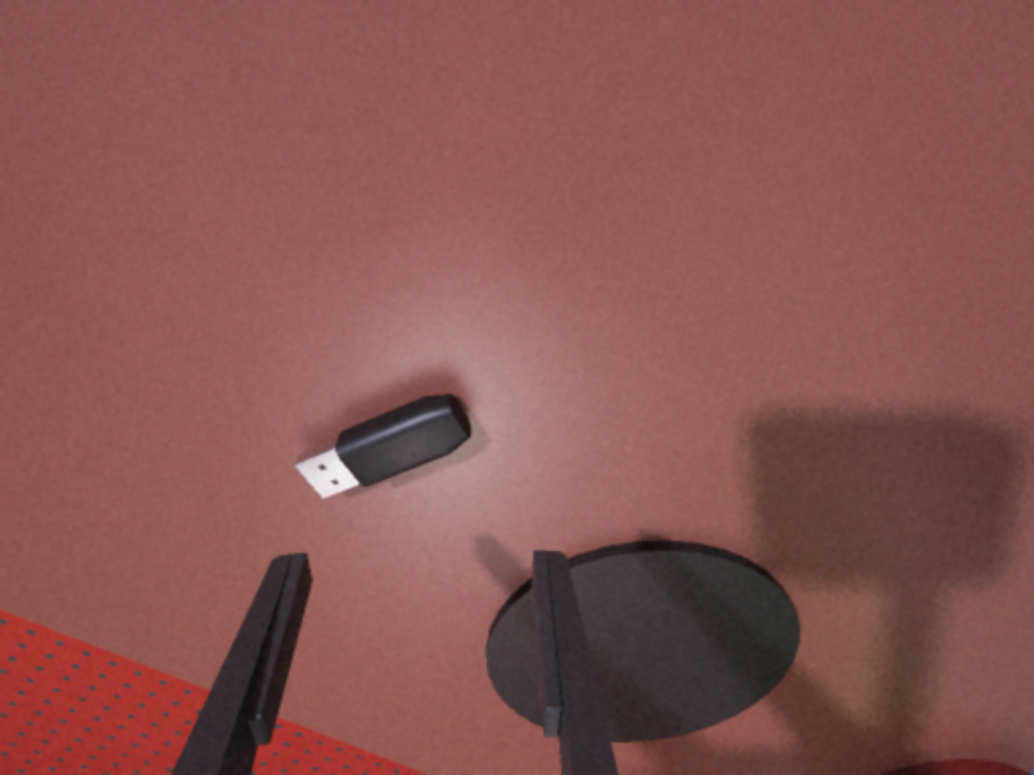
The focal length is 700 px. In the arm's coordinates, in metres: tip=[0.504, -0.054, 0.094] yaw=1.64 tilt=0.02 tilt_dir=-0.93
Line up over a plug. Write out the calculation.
Plug: at (386, 445)
Going straight down, the gripper lands at: (438, 427)
Offset right in the picture ~ -0.012 m
Offset up in the picture ~ -0.004 m
Picture right, in the arm's axes = (cos(yaw), sin(yaw)) = (cos(1.64), sin(1.64)) = (-0.069, 0.998)
Picture up, in the arm's axes = (-sin(yaw), cos(yaw)) = (-0.998, -0.069)
Move = offset right * picture right + offset up * picture up = -0.012 * (-0.069, 0.998) + (-0.004) * (-0.998, -0.069) = (0.005, -0.012) m
New position = tip + move = (0.504, -0.054) + (0.005, -0.012) = (0.509, -0.066) m
Length of the move = sqrt(0.005**2 + (-0.012)**2) = 0.013 m
Lined up before the move (within 0.02 m)? 0.013 < 0.02, so yes
